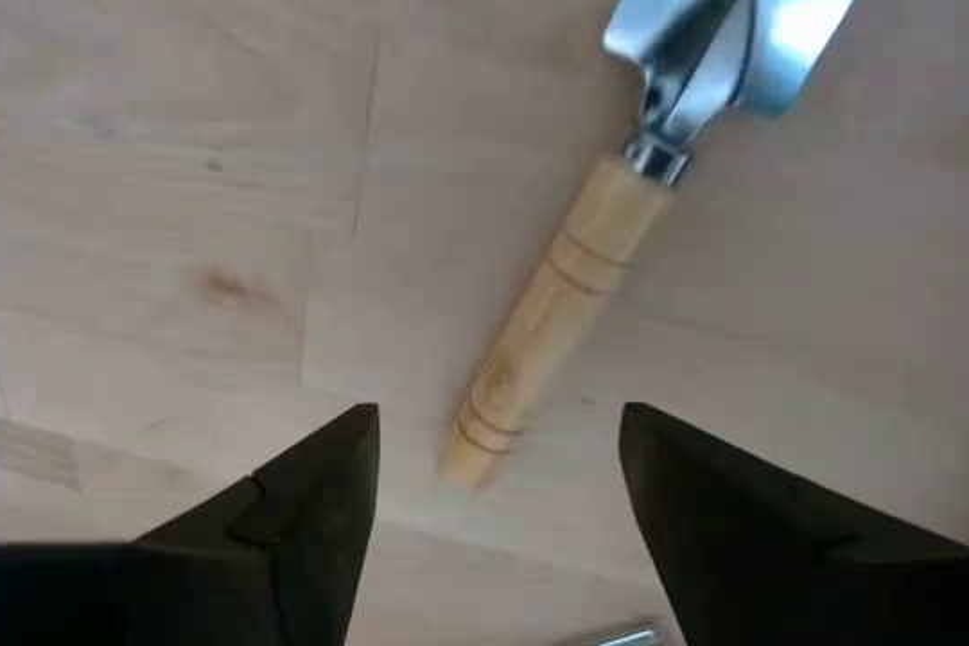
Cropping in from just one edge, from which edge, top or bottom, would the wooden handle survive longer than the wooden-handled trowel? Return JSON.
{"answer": "top"}
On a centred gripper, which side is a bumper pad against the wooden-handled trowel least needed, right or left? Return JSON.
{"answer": "left"}
